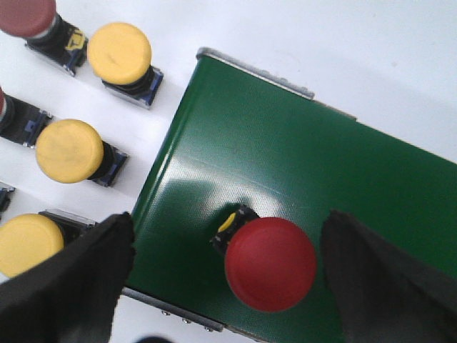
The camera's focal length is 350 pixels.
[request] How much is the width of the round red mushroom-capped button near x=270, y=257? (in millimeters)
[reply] 39 mm
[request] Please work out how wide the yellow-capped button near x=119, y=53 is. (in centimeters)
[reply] 3.8 cm
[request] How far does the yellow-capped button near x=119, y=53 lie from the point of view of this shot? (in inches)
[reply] 8.5 in
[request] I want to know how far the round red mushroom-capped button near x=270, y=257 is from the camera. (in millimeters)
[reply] 151 mm
